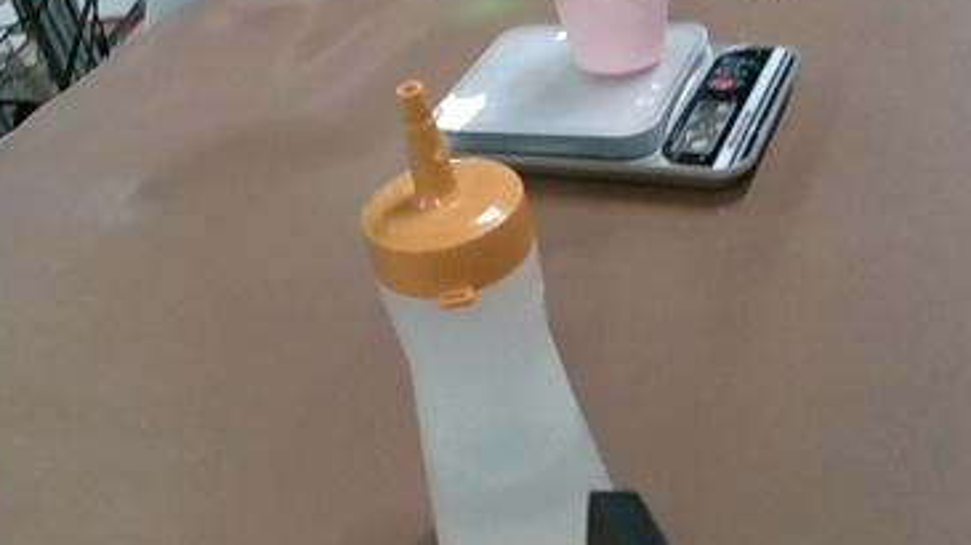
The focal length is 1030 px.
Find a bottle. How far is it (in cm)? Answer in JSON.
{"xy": [517, 469], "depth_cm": 34.7}
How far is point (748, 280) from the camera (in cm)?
49.2
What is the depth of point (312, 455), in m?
0.468
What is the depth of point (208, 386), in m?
0.532
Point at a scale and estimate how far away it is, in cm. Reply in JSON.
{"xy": [687, 123], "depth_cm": 59.0}
